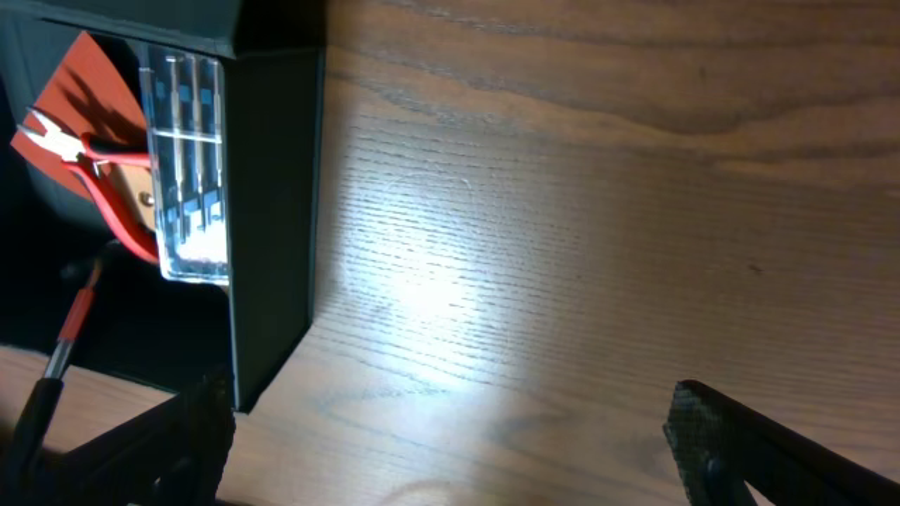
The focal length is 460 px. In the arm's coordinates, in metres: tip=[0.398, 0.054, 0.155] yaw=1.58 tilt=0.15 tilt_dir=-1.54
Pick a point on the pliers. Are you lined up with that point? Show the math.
Pliers: pixel (86, 152)
Going straight down, the gripper lands at: (494, 187)
Error right in the image ≈ -0.216 m
Error up in the image ≈ 0.018 m
Image right, in the arm's axes = (cos(yaw), sin(yaw)) = (cos(1.58), sin(1.58)) = (-0.009, 1.000)
Image up, in the arm's axes = (-sin(yaw), cos(yaw)) = (-1.000, -0.009)
Move = error right × image right + error up × image up = -0.216 × (-0.009, 1.000) + 0.018 × (-1.000, -0.009) = (-0.016, -0.216) m
Target = tip + move = (0.398, 0.054) + (-0.016, -0.216) = (0.382, -0.162) m
Length of the move = √((-0.016)² + (-0.216)²) = 0.217 m
Lined up (within 0.02 m)? 0.217 ≥ 0.02, so no
